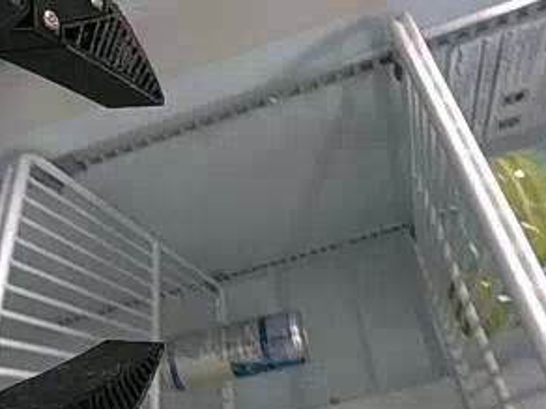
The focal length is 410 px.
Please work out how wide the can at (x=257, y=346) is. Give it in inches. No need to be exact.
Roughly 2 in.
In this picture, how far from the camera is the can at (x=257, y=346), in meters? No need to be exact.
The depth is 0.36 m.
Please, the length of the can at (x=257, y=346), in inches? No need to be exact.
Best guess, 5 in.
